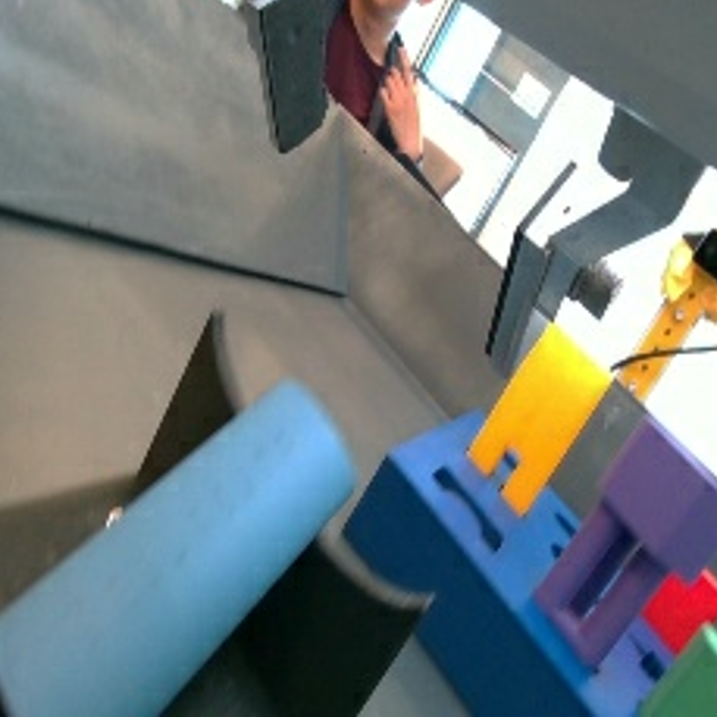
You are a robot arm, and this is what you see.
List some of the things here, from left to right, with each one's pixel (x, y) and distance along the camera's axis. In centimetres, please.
blue block with slots: [427, 521]; 27.5 cm
yellow plastic block: [555, 389]; 34.7 cm

